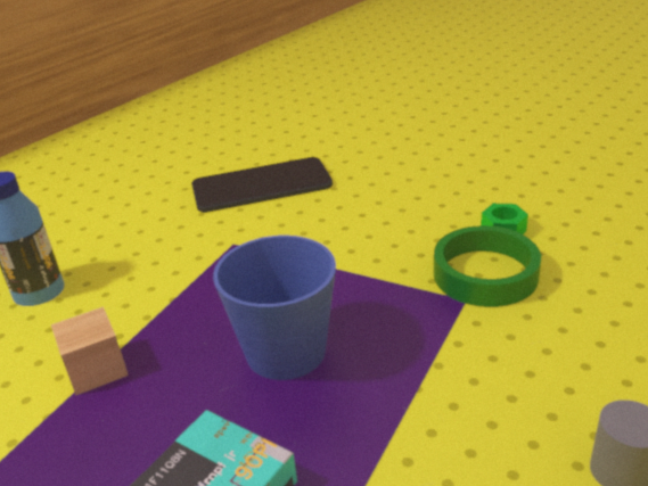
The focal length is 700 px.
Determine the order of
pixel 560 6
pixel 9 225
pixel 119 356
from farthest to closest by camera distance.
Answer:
pixel 560 6 → pixel 9 225 → pixel 119 356

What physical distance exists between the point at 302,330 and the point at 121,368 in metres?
0.155

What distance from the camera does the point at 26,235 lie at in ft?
1.991

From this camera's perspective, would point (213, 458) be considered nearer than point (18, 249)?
Yes

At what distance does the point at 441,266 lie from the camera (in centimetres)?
60.5

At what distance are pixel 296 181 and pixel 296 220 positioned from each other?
7.2cm

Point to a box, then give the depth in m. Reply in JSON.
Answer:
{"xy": [210, 483], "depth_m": 0.425}

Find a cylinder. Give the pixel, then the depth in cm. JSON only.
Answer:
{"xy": [628, 447], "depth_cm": 41.1}

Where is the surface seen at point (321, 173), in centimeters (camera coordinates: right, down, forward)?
(-0.3, -8.0, 80.3)

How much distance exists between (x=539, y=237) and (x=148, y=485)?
17.01 inches

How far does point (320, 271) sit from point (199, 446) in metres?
0.166

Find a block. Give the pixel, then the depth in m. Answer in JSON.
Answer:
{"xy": [89, 349], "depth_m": 0.525}

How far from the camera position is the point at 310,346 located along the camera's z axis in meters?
0.522

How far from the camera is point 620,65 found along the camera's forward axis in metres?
1.039

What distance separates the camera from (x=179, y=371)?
1.813ft

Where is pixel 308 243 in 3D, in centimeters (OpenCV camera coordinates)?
(-1.3, 0.0, 54.7)

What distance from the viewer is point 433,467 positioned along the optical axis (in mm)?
460

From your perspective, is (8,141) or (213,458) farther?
(8,141)

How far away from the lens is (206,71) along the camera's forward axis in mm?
1158

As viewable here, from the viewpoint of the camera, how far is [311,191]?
78.2cm
